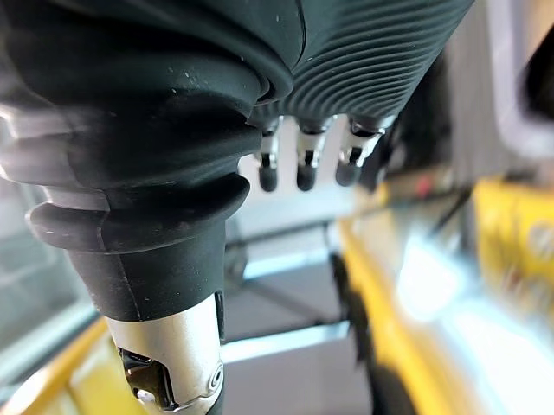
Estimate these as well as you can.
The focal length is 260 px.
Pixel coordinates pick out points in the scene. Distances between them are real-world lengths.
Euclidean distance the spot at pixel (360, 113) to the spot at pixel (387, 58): 1.3 inches
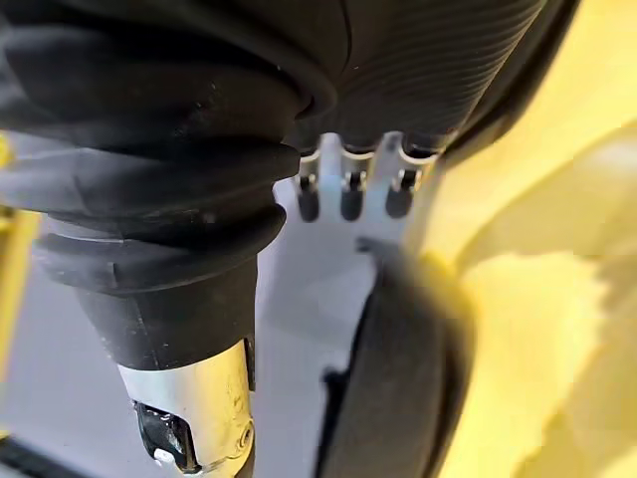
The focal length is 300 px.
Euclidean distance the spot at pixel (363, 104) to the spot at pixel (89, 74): 2.6 inches
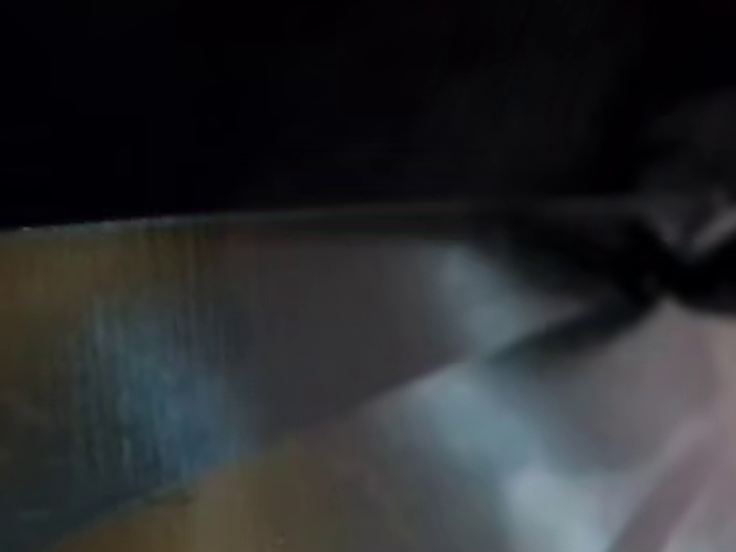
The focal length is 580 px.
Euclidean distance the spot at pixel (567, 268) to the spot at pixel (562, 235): 0.3 inches
